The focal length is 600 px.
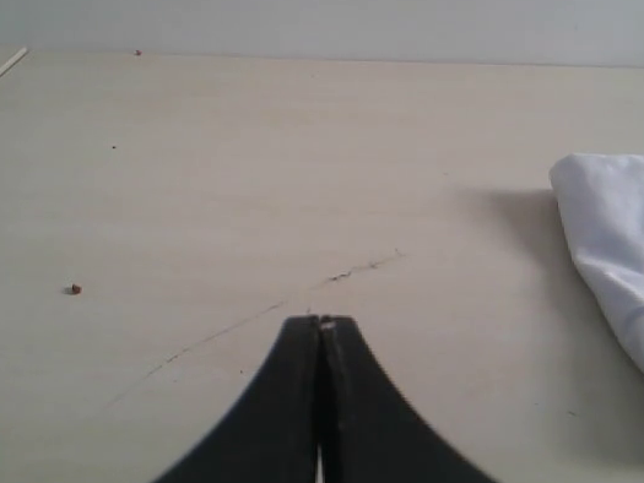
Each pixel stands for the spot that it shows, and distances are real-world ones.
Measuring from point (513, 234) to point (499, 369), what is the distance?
122 millimetres

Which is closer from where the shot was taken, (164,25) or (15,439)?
(15,439)

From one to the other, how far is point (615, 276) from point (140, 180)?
33.8 centimetres

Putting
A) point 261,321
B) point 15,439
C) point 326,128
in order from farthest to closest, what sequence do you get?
point 326,128 > point 261,321 > point 15,439

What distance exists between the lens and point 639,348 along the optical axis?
0.326 m

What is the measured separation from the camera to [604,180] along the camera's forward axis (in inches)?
16.26

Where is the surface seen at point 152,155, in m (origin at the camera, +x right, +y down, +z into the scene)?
(-0.141, -0.072, 0.498)

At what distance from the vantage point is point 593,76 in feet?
2.088

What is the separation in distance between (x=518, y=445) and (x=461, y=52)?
0.474 m

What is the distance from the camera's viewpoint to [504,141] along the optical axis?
525 millimetres

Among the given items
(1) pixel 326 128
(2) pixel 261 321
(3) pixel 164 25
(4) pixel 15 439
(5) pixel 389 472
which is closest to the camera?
(5) pixel 389 472

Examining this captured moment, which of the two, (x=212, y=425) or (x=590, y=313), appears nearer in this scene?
(x=212, y=425)

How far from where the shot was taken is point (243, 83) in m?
0.608

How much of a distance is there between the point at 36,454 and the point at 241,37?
0.482 m

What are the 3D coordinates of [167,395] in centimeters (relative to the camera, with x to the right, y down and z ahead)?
(-7.9, 7.9, 31.7)

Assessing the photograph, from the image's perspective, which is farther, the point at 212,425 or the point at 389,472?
the point at 212,425

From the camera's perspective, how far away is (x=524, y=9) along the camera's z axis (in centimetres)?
62.2

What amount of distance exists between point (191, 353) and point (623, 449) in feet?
0.726

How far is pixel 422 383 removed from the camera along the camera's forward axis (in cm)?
32.4

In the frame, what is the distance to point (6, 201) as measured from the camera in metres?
0.443

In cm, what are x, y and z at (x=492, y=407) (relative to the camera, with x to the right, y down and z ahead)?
(8.6, 8.3, 31.4)

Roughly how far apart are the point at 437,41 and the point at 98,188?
393 millimetres

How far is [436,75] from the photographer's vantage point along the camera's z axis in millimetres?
635
